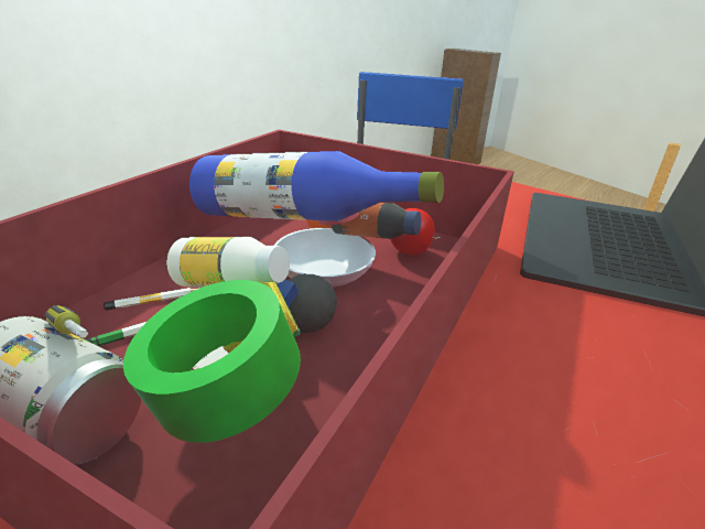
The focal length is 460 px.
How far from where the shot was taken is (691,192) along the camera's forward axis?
72.7 cm

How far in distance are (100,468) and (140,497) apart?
1.73 inches

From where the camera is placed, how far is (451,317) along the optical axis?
0.480 meters

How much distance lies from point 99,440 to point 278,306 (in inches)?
6.88

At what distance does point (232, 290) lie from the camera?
34.0 centimetres

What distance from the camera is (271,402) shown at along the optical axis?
29.7 centimetres

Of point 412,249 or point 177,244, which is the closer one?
point 177,244

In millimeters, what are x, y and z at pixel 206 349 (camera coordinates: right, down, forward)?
(-115, 67, 360)

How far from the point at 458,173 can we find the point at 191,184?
37.3 cm

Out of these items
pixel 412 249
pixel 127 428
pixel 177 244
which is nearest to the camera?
pixel 127 428

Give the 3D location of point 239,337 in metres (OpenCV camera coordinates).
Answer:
(-0.090, 0.058, 0.365)

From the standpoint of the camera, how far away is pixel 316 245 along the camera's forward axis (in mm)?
639

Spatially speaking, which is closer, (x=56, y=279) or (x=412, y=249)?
(x=56, y=279)

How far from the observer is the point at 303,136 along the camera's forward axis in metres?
0.768

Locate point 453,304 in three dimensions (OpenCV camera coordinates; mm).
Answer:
(104, 41, 471)

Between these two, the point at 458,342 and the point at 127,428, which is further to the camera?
the point at 458,342

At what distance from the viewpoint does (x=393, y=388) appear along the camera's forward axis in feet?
1.085

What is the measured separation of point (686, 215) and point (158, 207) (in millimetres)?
782

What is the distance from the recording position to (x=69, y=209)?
489mm

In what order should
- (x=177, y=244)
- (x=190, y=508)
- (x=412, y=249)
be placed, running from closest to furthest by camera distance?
(x=190, y=508)
(x=177, y=244)
(x=412, y=249)

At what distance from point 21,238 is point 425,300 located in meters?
0.400

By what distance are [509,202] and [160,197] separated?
0.614m

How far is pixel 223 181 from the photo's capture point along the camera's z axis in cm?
53.1
